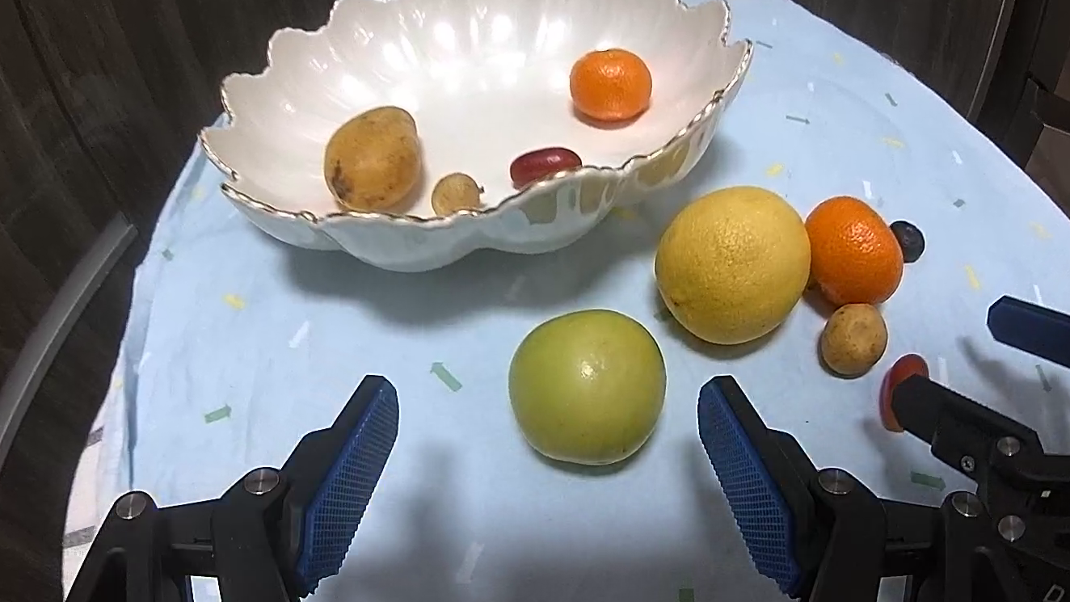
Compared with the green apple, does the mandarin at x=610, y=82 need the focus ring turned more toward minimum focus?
no
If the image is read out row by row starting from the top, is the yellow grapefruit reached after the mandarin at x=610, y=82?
yes
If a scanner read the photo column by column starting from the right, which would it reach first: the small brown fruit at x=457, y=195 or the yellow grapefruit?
the yellow grapefruit
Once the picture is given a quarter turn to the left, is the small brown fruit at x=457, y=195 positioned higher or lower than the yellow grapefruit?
lower
